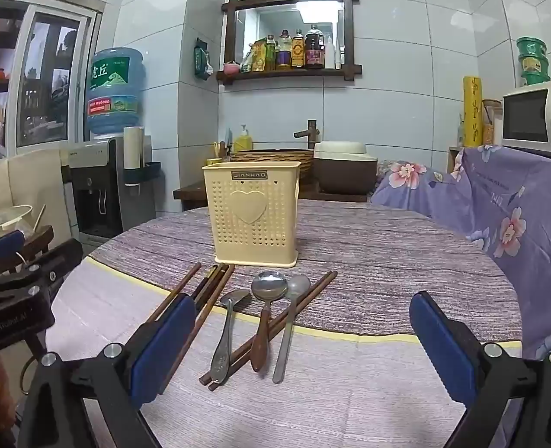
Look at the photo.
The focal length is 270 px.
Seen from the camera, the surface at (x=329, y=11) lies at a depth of 108cm.
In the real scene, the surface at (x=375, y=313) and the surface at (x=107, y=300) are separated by 35cm, point to point.
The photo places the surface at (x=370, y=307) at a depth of 29cm.
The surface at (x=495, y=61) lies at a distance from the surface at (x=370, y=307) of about 137cm.
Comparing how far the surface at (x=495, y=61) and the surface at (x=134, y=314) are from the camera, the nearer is the surface at (x=134, y=314).
